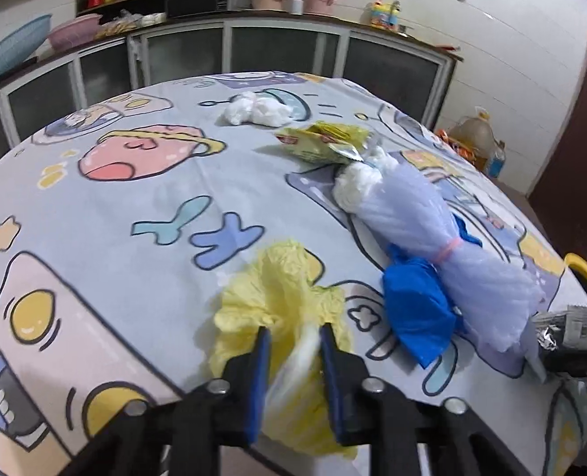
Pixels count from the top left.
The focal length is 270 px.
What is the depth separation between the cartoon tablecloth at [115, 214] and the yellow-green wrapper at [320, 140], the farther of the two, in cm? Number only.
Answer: 5.3
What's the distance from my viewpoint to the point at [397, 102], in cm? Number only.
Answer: 115.0
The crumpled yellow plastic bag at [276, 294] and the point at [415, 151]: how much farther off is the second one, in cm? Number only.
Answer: 21.1
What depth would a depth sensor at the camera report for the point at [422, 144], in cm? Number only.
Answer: 36.7
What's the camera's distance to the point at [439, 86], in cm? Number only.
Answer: 99.9
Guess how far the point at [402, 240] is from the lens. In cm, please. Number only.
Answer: 18.1
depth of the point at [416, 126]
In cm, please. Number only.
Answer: 42.4
